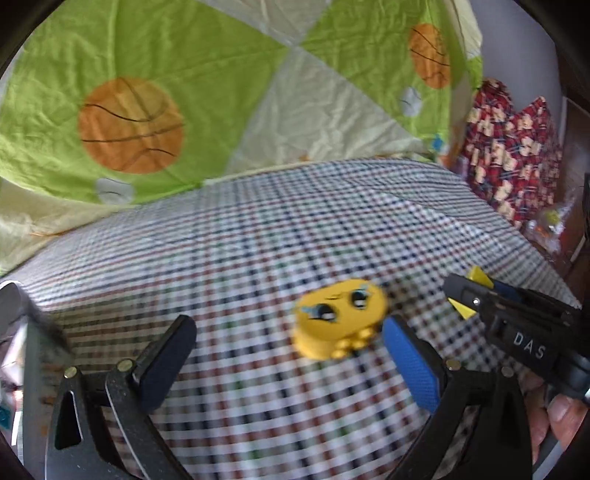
Question: Compared with the surface at (417,393), is the surface at (451,152) farther from the camera? Return a boolean.
Answer: true

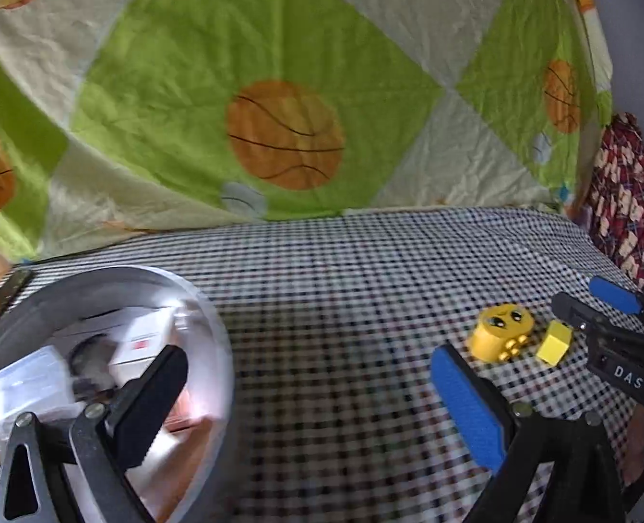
Question: Compared with the surface at (80,333), is the surface at (361,487) farther from the camera? Return a boolean.
Answer: false

